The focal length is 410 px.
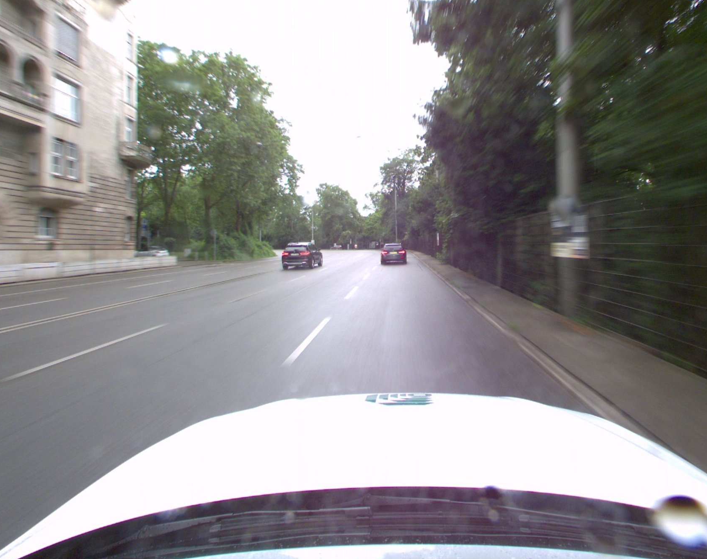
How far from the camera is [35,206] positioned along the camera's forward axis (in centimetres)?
2332

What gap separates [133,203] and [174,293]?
2144 cm

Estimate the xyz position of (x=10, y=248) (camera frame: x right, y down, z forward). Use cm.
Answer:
(-1693, -168, 2228)

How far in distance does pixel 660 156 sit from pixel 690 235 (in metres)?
1.39

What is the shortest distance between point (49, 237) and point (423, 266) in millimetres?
21381

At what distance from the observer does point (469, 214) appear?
1162 cm

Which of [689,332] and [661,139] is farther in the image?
[689,332]

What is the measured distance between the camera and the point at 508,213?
1118 cm

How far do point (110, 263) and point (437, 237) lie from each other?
20649mm

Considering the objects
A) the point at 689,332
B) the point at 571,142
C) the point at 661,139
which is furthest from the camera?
the point at 571,142

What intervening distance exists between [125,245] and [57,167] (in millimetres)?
7941

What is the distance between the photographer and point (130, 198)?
3132cm

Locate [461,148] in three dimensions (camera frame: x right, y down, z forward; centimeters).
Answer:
(291, -340, 1022)

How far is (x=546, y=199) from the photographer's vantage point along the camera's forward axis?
10174 mm

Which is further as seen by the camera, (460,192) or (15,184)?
(15,184)

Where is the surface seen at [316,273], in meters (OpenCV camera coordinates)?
(-1.65, -0.35, 20.73)

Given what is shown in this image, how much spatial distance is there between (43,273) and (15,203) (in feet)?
14.6

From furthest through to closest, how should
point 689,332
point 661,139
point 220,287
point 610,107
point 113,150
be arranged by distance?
point 113,150
point 220,287
point 689,332
point 661,139
point 610,107

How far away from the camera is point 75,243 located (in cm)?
2639

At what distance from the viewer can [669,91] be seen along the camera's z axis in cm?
314

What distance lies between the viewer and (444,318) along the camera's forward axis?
25.9 feet

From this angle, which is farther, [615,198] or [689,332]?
[615,198]

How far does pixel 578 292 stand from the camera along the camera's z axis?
7.67 meters
